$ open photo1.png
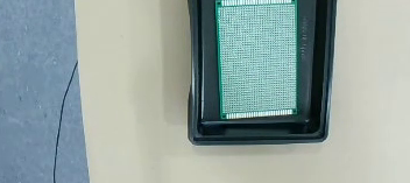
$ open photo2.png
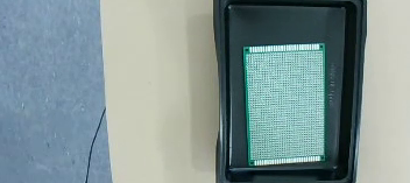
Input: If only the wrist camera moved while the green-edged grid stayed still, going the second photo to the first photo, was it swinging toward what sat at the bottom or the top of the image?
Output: the bottom
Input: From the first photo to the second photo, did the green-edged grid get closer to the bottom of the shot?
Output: yes
